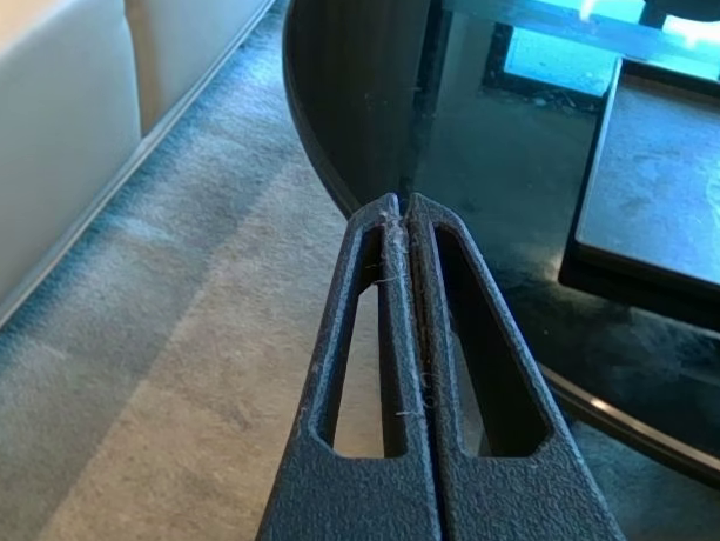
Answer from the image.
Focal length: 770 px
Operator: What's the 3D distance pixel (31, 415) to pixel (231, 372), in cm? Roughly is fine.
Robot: 24 cm
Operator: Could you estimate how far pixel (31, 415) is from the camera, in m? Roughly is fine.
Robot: 0.90 m
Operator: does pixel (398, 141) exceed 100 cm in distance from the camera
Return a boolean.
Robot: false
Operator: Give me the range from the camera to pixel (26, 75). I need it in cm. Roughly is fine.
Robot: 73 cm
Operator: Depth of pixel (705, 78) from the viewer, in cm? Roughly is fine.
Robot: 65 cm
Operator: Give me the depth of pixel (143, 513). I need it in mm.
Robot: 832 mm
